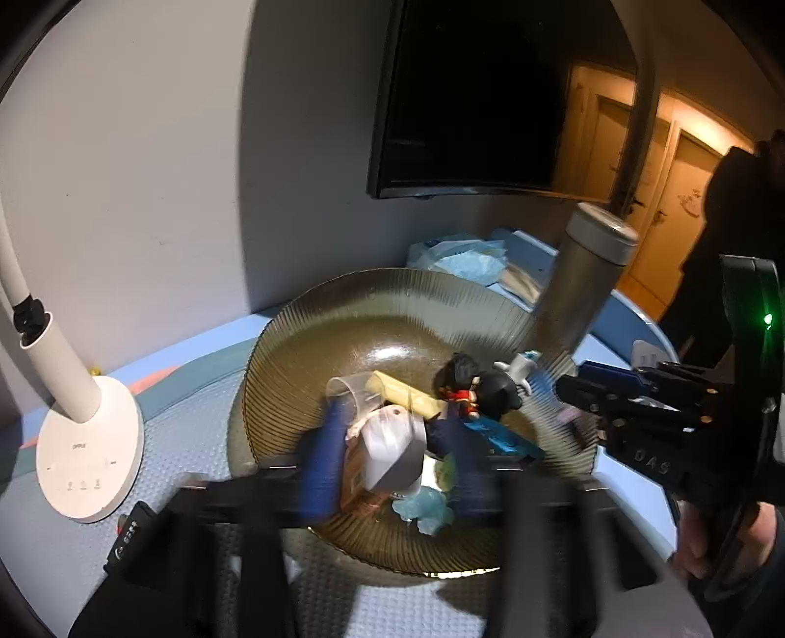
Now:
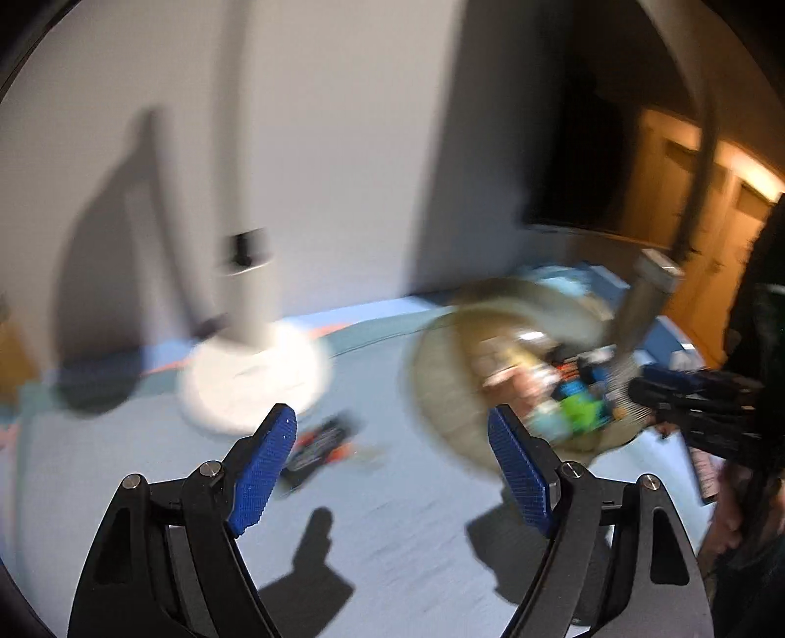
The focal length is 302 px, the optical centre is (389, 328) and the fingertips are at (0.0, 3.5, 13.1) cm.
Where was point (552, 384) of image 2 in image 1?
[438, 427]
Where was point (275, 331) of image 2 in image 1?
[101, 392]
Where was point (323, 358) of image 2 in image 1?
[140, 421]
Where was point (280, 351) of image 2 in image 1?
[102, 418]
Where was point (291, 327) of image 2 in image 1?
[118, 383]
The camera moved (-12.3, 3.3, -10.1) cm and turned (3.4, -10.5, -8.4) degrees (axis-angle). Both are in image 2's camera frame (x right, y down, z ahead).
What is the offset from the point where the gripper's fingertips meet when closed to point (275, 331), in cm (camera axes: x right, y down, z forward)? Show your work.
In image 1: (101, 392)
Lens distortion: too large to triangulate
Estimated depth ≈ 32.0 cm
Right of the camera ≈ -12.6 cm
Down from the camera ≈ 0.3 cm
From the fingertips = (right, down, depth) − fingertips = (-12.6, 0.3, 32.0) − (0.0, 3.5, 13.1) = (-12.6, -3.2, 18.9) cm
Between the fingers? no
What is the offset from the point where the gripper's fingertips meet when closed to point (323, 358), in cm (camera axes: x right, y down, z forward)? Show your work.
In image 1: (140, 421)
Lens distortion: too large to triangulate
Estimated depth ≈ 32.0 cm
Right of the camera = (x − centre x) × depth ÷ focal length = (323 − 389) × 32.0 ÷ 302 = -7.0 cm
Down from the camera = (y − centre y) × depth ÷ focal length = (358 − 328) × 32.0 ÷ 302 = 3.2 cm
From the fingertips = (right, down, depth) − fingertips = (-7.0, 3.2, 32.0) − (0.0, 3.5, 13.1) = (-7.0, -0.3, 18.9) cm
Between the fingers? no
